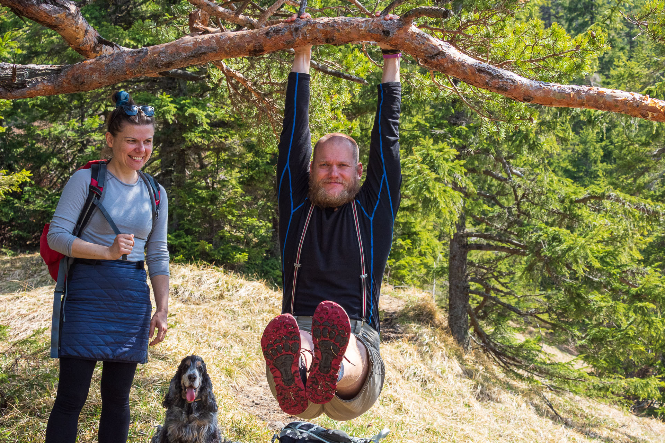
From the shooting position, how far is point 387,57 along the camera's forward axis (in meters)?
2.75

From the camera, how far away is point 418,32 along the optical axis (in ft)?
8.46

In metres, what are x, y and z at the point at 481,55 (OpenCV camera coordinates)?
(1.12, -1.24, 3.58)

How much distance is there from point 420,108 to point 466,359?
5.17 m

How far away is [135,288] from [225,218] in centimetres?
789

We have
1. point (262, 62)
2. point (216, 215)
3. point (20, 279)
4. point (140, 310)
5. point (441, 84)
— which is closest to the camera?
point (140, 310)

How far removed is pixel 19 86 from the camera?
252cm

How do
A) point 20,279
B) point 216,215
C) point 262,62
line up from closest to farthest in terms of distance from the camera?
point 262,62, point 20,279, point 216,215

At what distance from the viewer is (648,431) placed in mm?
10523

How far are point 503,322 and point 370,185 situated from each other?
9.84 metres

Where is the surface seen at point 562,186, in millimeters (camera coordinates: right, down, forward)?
(4500, -695, 9344)

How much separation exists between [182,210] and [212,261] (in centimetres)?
125

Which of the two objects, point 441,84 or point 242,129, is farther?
point 242,129

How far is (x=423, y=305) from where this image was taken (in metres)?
10.4

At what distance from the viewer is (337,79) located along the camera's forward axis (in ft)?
17.8

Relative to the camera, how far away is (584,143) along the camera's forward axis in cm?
2734

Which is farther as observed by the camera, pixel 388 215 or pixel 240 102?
pixel 240 102

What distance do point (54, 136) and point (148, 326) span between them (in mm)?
10685

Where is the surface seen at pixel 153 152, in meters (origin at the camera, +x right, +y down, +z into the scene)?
(-4.21, -1.62, 11.22)

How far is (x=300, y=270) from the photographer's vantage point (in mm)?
2561

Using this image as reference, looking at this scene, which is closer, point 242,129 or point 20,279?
point 242,129

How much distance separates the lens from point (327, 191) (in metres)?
2.61

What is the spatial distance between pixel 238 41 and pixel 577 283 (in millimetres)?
8319
